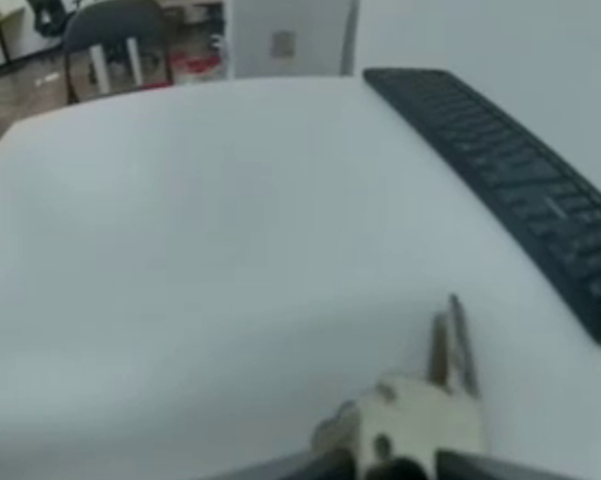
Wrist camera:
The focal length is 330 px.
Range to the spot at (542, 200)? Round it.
23 cm
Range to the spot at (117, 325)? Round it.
18 cm
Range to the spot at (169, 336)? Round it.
17 cm
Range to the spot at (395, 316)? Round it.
18 cm
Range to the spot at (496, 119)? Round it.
33 cm
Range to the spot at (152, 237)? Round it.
23 cm
